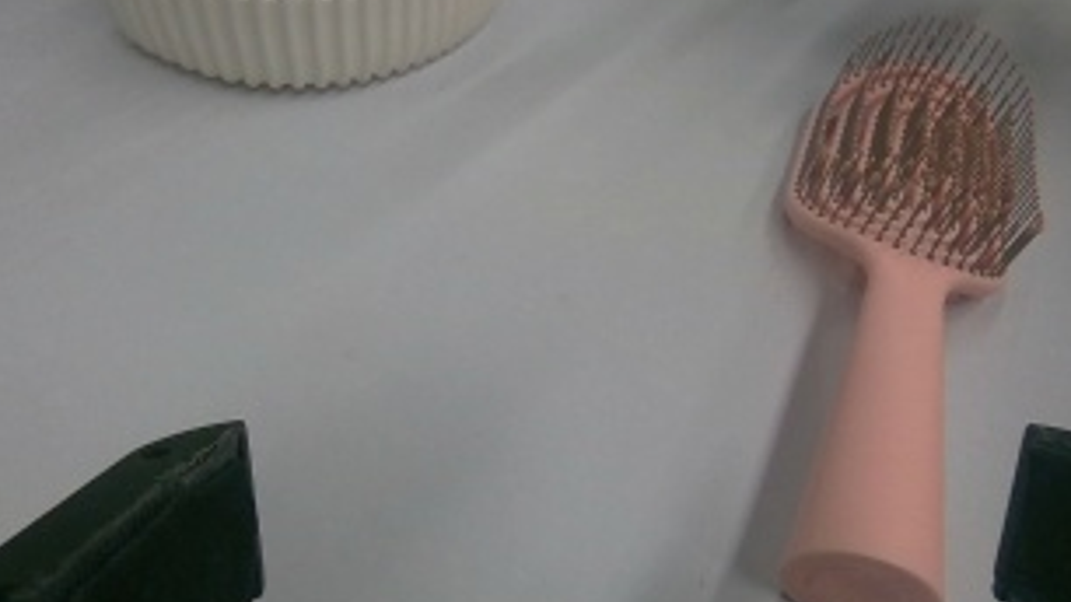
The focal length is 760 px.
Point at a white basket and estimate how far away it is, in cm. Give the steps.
Pixel: (264, 33)
Edge pixels: (124, 33), (470, 33)
Size in pixels = 470 − 124 = 346 px
Real size ≈ 11.3 cm
Depth = focal length × real size ÷ size in pixels = 760 × 11.3 ÷ 346 = 24.8 cm
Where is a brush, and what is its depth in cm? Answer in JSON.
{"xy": [911, 194], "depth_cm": 23.7}
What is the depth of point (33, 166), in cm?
21.8
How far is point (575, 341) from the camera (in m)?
0.205
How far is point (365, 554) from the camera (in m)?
0.160
